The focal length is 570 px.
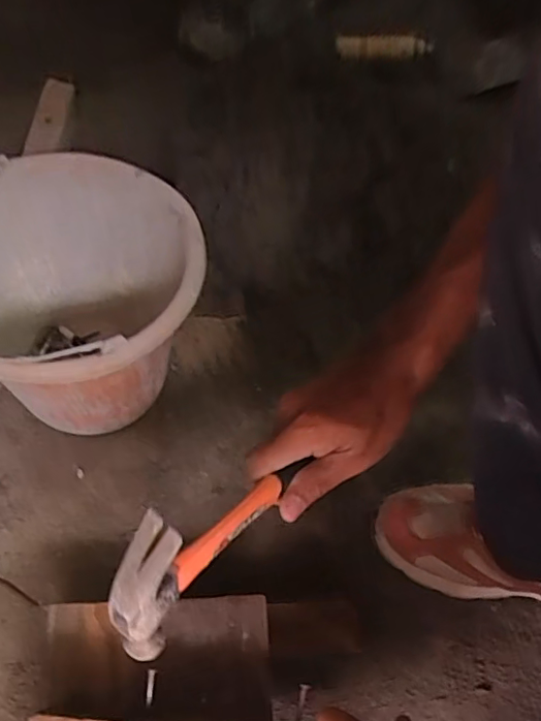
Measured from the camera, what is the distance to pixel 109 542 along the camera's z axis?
0.541 m

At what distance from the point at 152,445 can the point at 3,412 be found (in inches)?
6.72

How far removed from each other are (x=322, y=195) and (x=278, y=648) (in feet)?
1.700

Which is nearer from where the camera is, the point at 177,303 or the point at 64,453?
the point at 177,303

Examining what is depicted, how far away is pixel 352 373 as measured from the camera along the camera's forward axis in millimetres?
417

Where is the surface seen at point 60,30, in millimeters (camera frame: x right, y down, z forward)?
(-344, -470, 1144)

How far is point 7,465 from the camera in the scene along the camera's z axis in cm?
59.7

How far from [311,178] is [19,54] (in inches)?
24.34

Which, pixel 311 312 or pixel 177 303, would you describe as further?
pixel 311 312

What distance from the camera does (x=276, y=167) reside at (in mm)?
761

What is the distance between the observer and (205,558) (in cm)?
35.4

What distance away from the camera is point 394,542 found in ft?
1.725

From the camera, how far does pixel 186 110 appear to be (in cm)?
95.1

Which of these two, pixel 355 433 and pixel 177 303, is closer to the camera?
pixel 355 433

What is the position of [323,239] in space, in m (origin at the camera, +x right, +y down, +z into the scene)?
(0.057, -0.114, 0.763)

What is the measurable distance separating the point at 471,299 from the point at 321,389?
0.353ft

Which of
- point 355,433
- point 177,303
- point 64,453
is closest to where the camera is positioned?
point 355,433

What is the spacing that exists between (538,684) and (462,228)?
397 mm

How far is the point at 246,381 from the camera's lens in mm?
687

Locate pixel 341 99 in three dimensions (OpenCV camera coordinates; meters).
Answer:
(0.075, -0.264, 0.825)

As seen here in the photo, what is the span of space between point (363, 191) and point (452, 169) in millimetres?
113

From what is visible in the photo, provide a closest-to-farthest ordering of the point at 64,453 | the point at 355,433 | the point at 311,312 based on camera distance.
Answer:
1. the point at 355,433
2. the point at 64,453
3. the point at 311,312

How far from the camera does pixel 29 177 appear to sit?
2.051 ft
